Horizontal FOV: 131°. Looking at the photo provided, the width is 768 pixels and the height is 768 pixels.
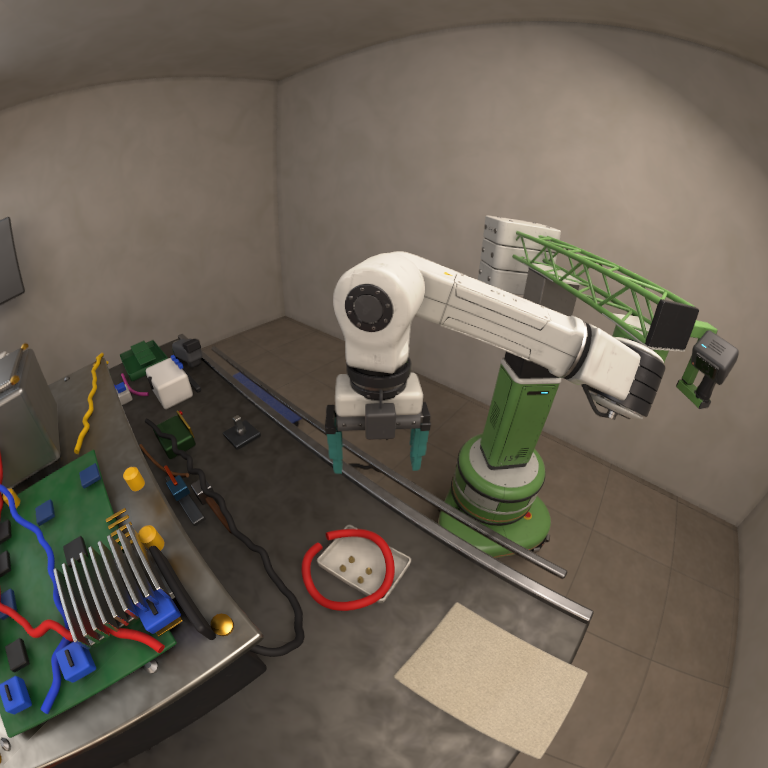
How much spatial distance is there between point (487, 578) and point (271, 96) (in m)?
4.046

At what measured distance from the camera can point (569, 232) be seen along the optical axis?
1.595 m

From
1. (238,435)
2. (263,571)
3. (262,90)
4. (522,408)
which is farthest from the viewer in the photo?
(262,90)

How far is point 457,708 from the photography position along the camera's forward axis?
41.0 centimetres

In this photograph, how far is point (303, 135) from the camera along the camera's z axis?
2501mm

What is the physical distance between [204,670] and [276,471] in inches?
25.89

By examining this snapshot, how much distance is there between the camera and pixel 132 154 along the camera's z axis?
5.819 ft

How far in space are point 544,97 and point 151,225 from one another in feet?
10.204

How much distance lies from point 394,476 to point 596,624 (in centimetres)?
126.2

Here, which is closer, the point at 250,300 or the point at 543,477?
the point at 543,477

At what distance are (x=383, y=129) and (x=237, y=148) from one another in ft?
5.031

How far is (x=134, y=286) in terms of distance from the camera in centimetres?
233.5

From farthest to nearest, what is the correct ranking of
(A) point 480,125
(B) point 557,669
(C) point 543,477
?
(A) point 480,125
(C) point 543,477
(B) point 557,669

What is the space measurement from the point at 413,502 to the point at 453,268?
61.20 inches

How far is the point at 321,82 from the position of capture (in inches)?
82.41

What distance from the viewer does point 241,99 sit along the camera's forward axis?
221.6 cm

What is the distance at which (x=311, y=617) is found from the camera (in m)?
0.585

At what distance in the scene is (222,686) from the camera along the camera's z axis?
363mm

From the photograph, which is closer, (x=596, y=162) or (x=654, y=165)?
(x=654, y=165)

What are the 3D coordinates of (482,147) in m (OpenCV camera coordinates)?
(0.612, -1.469, 1.673)

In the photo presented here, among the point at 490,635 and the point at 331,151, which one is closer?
the point at 490,635

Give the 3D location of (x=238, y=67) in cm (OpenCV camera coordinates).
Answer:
(-126.7, -275.6, 180.5)

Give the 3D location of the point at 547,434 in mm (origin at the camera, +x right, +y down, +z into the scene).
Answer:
(1181, 365, 2221)
